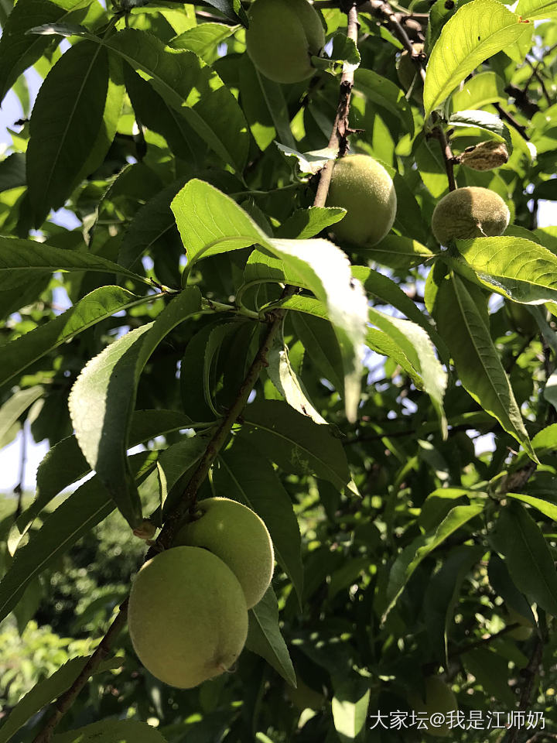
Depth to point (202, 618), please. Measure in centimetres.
about 34.5 cm
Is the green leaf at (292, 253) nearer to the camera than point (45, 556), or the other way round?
the green leaf at (292, 253)
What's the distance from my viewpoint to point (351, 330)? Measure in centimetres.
about 28.6 cm
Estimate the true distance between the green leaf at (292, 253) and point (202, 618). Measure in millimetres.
about 141 mm
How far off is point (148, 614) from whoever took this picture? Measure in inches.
about 13.8 in
